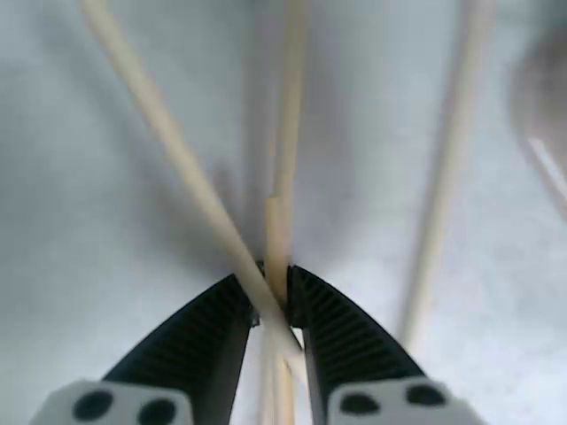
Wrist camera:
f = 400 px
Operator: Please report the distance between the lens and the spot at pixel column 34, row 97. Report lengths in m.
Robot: About 0.121 m
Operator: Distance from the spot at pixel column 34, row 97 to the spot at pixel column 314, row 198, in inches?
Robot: About 3.7 in
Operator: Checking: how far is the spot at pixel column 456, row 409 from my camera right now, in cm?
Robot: About 7.4 cm
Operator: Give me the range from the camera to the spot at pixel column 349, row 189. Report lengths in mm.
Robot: About 141 mm
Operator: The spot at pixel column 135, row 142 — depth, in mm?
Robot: About 128 mm
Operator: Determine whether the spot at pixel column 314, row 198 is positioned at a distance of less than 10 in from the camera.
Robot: Yes
